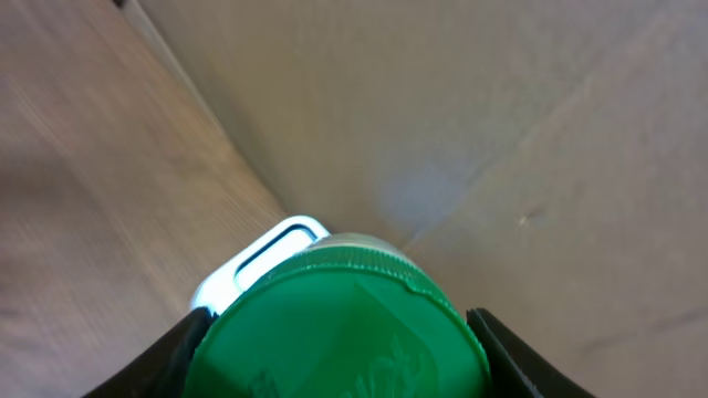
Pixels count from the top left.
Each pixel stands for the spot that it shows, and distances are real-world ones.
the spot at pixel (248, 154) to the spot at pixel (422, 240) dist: 26.8cm
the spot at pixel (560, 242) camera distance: 24.2cm
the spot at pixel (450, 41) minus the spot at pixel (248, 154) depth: -23.6cm
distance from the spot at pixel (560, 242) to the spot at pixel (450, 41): 15.5cm
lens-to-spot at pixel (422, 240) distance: 32.7cm
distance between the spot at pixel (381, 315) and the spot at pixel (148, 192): 39.5cm
